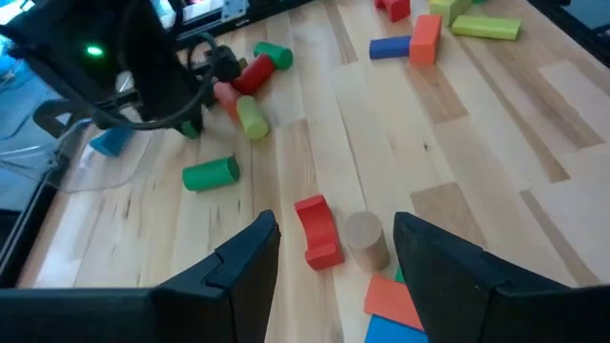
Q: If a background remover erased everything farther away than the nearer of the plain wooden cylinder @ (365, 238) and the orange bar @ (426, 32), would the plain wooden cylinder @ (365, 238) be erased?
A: no
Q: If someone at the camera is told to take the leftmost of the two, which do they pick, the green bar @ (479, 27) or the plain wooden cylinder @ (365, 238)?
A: the plain wooden cylinder
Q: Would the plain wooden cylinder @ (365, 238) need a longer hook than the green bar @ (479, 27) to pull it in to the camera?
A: no
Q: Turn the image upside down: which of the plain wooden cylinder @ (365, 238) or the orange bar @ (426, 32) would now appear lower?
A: the orange bar
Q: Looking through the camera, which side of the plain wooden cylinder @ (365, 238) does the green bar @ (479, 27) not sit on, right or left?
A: left
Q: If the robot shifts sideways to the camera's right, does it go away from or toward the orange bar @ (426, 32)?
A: toward
